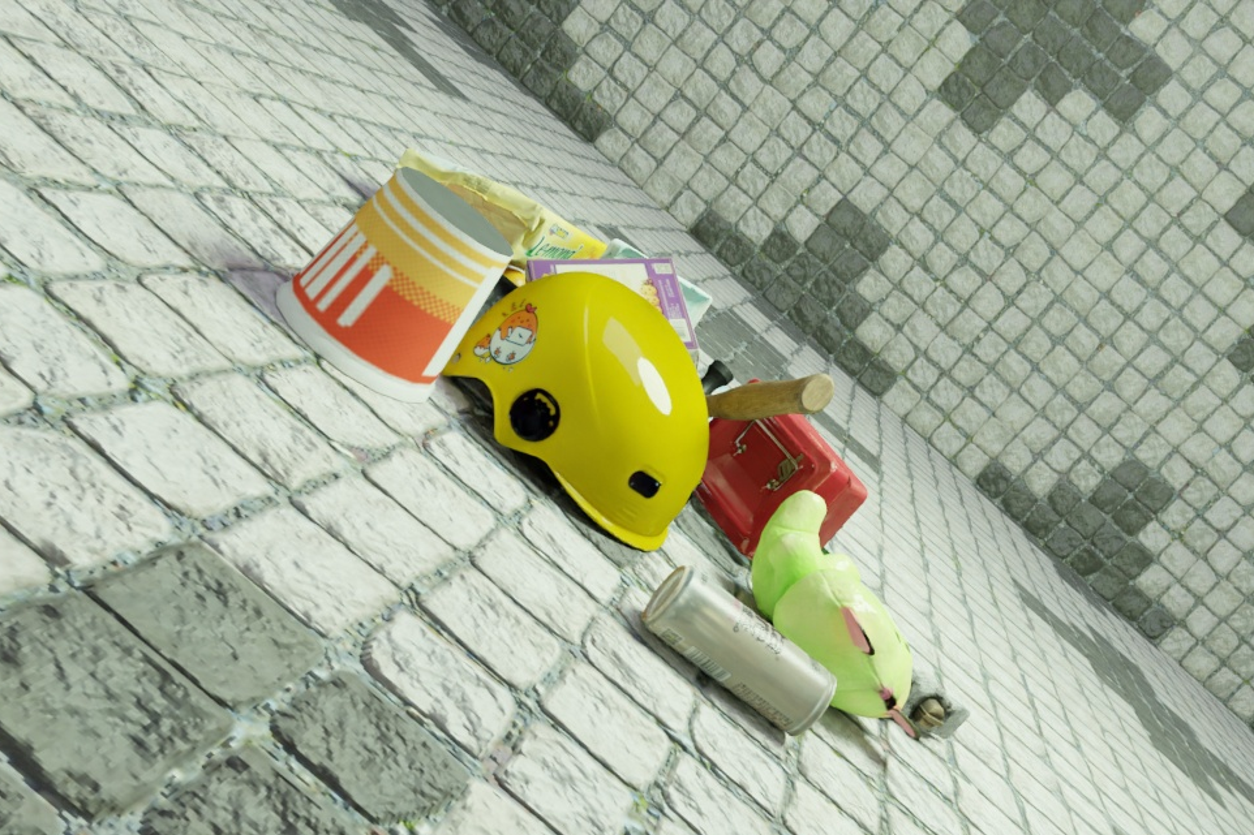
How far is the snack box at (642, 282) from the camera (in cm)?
113.7
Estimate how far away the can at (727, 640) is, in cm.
82.4
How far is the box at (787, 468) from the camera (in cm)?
114.7
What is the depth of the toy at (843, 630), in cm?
97.0
